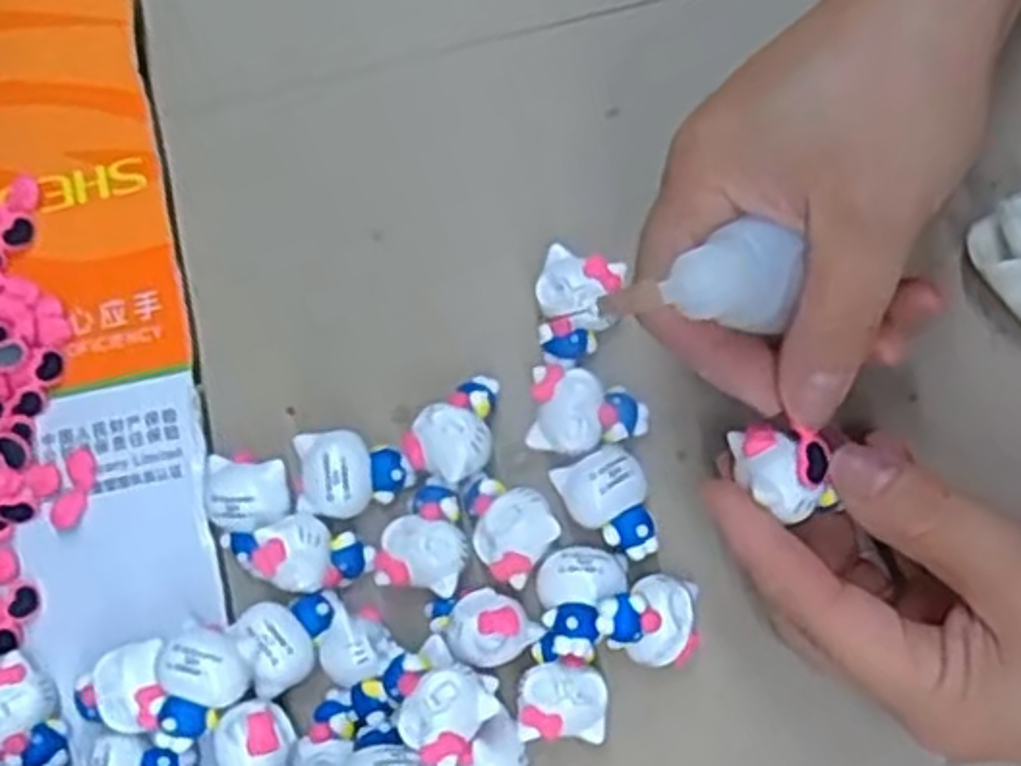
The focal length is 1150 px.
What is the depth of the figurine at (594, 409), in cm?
34.4
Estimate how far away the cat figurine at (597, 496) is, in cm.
33.9
